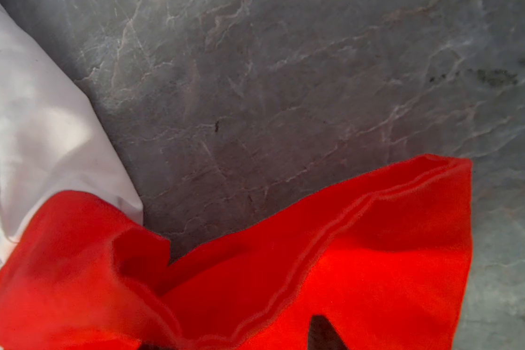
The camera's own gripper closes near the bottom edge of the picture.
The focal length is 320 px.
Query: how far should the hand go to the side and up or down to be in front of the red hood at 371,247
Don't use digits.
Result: Right five centimetres, up zero centimetres.
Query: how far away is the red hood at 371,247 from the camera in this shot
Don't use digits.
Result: Thirteen centimetres.
